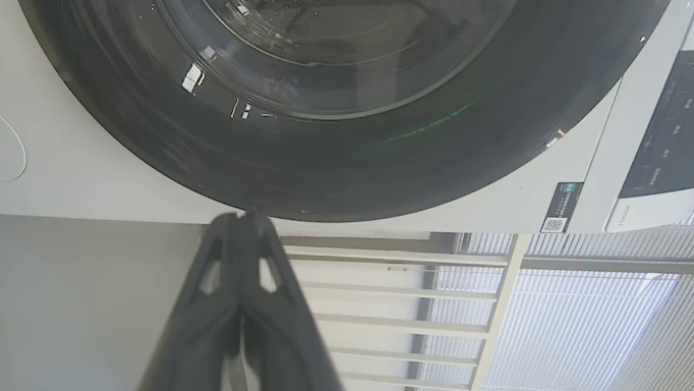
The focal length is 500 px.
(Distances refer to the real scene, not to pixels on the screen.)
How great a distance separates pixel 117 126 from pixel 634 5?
0.396m

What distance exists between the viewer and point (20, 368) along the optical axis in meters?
0.686

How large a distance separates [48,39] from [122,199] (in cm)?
21.0

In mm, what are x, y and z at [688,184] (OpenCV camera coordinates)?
(317, -12, 528)

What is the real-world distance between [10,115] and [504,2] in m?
0.458

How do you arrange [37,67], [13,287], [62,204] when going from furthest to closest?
[13,287], [62,204], [37,67]

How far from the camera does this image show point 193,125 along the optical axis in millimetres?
407

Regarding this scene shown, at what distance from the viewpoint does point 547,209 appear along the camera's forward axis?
529mm

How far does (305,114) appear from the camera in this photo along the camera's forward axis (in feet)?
1.397

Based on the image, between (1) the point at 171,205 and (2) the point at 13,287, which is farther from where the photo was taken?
(2) the point at 13,287

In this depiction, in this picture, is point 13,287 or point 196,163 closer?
point 196,163

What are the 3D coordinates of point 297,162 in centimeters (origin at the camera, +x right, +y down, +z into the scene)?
(-4.3, -2.8, 43.4)

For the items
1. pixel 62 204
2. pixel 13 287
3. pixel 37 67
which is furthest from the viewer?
pixel 13 287

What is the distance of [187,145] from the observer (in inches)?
16.22

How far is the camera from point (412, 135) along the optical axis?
0.432m

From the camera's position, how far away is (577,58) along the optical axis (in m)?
0.388

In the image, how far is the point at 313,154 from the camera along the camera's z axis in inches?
17.07

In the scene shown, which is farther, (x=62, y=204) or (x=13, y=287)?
(x=13, y=287)

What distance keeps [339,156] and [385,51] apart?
0.321 feet

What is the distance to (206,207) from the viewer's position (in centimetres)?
51.9

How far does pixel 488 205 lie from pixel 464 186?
0.091 m

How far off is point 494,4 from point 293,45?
16.6 centimetres

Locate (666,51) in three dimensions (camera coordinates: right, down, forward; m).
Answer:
(0.248, -0.114, 0.427)
